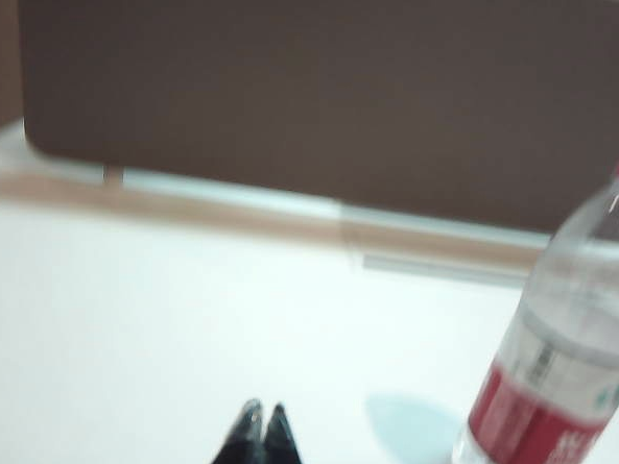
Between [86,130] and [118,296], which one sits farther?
[86,130]

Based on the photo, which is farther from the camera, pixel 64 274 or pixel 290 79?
pixel 290 79

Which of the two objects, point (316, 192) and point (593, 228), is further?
point (316, 192)

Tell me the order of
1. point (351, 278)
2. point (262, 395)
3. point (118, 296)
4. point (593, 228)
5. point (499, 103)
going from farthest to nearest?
1. point (499, 103)
2. point (351, 278)
3. point (118, 296)
4. point (262, 395)
5. point (593, 228)

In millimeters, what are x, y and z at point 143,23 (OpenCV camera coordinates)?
(-187, -236, 540)

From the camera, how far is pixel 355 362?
385 millimetres

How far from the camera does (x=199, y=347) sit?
0.368m

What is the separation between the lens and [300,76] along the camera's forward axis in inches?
22.52

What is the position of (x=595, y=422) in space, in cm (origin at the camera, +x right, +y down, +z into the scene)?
(14.3, 9.5, 23.6)

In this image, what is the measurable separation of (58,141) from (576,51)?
25.37 inches

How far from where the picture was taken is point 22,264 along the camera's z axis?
430mm

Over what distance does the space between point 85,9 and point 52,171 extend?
0.705ft

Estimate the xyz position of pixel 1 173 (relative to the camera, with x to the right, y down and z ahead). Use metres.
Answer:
(-0.386, -0.073, 0.599)

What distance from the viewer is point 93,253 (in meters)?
0.467

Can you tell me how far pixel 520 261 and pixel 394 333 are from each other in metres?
0.300

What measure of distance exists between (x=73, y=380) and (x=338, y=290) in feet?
0.838

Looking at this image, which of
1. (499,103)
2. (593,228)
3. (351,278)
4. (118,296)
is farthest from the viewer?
(499,103)

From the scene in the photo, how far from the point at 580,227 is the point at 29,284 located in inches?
16.11

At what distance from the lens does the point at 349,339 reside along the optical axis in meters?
0.412

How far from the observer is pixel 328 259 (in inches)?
21.55

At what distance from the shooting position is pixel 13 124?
70.6cm

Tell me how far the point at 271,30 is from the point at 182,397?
41.4cm

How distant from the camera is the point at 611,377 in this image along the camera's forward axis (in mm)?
223
